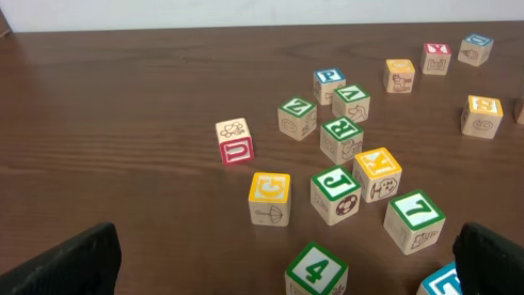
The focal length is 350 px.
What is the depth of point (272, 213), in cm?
27.0
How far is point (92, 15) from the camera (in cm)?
61.1
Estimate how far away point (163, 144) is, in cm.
36.6
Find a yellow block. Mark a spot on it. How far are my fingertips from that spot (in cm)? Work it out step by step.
Where the fingertips would meet: at (280, 242), depth ≈ 9.5 cm
Yellow block: at (271, 184), depth ≈ 27.6 cm
Forward = object depth - fingertip depth = 27.6 - 9.5 = 18.1 cm
Right of the fingertips ≈ -0.9 cm
Down from the fingertips ≈ 1.7 cm
Total distance = sqrt(forward^2 + right^2 + down^2) = sqrt(18.1^2 + (-0.9)^2 + 1.7^2) = 18.2 cm
